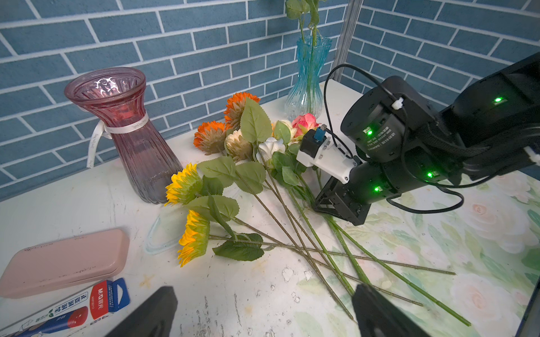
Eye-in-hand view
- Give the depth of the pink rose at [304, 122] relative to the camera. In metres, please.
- The distance from the camera to the pink rose at [304, 122] is 0.467 m.
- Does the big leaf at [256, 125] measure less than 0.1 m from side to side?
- yes
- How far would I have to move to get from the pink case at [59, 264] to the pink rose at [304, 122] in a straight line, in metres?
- The distance from the pink case at [59, 264] to the pink rose at [304, 122] is 0.522 m.
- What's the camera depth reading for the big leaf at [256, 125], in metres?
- Relative to the camera, the big leaf at [256, 125] sits at a depth of 0.402 m.
